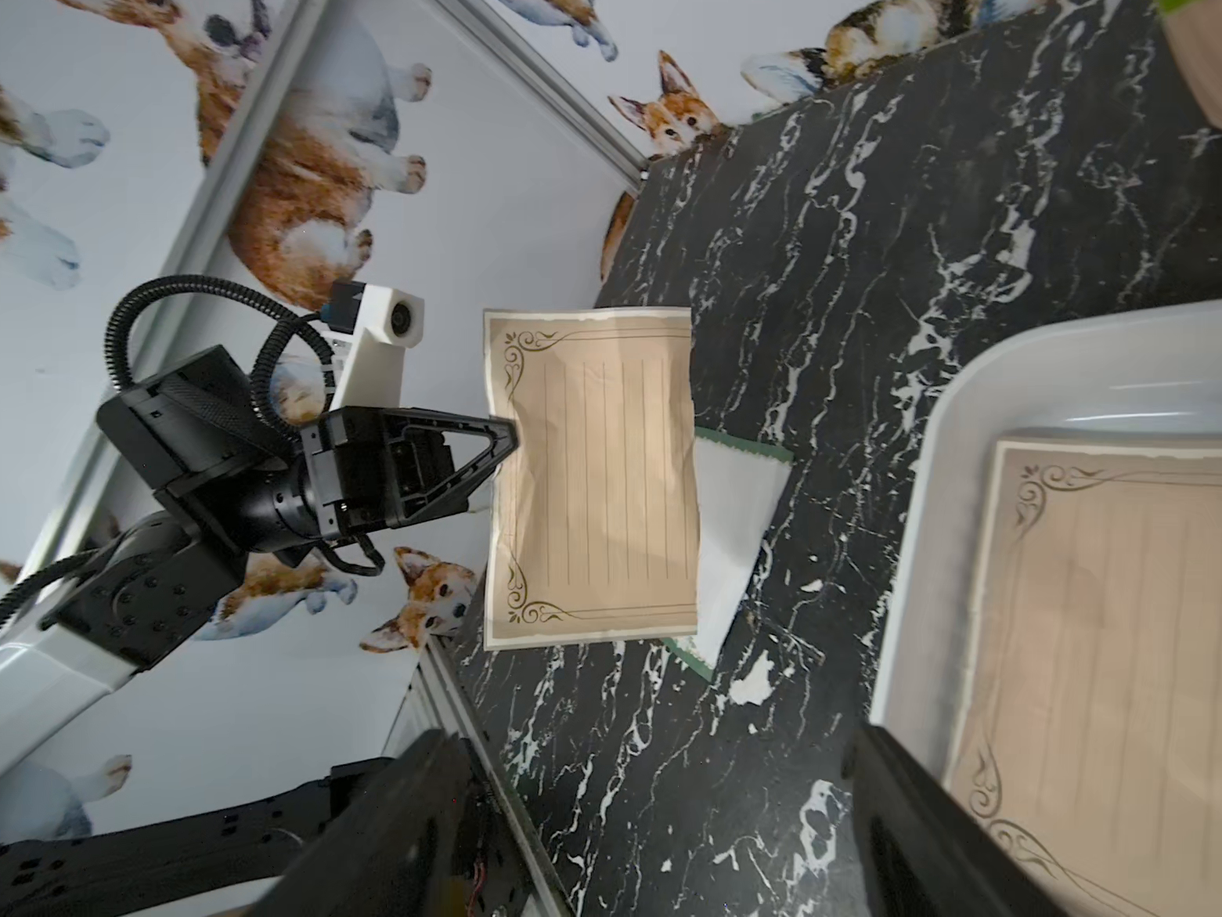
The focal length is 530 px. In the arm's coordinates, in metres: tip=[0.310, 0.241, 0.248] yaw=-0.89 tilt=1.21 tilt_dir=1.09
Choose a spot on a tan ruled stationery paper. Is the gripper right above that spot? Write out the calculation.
Tan ruled stationery paper: pixel (1195, 652)
Going straight down, the gripper lands at: (1029, 790)
Offset right in the picture ~ 0.069 m
Offset up in the picture ~ 0.042 m
Picture right, in the arm's axes = (cos(yaw), sin(yaw)) = (cos(-0.89), sin(-0.89)) = (0.629, -0.777)
Picture up, in the arm's axes = (-sin(yaw), cos(yaw)) = (0.777, 0.629)
Move = offset right * picture right + offset up * picture up = 0.069 * (0.629, -0.777) + 0.042 * (0.777, 0.629) = (0.076, -0.027) m
Target = tip + move = (0.310, 0.241) + (0.076, -0.027) = (0.386, 0.214) m
Distance to move = sqrt(0.076**2 + (-0.027)**2) = 0.081 m
Lined up (within 0.02 m)? 0.081 >= 0.02, so no
